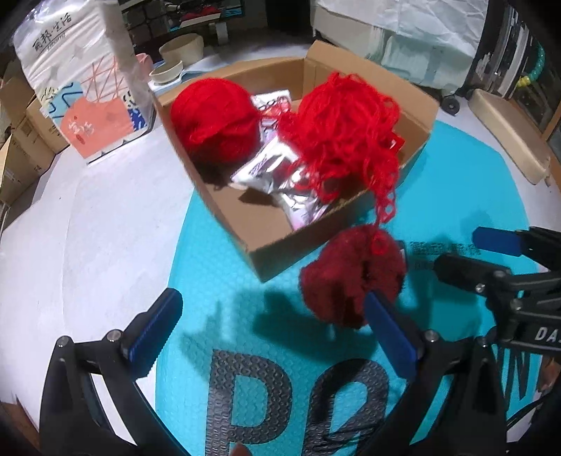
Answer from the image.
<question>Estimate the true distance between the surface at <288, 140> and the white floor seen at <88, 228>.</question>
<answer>Roughly 329 mm</answer>
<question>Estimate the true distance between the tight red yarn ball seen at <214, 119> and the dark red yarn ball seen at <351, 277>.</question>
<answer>Roughly 173 mm</answer>
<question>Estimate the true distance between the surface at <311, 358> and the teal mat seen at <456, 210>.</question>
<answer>Roughly 277 mm</answer>
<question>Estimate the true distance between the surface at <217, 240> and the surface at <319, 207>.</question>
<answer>Roughly 112 mm</answer>
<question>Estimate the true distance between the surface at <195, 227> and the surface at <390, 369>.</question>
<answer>Roughly 261 mm</answer>
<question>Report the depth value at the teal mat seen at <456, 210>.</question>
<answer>Roughly 228 mm</answer>
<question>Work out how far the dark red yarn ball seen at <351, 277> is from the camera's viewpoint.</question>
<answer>Roughly 151 mm</answer>
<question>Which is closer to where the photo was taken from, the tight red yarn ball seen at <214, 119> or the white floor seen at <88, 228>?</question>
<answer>The tight red yarn ball</answer>
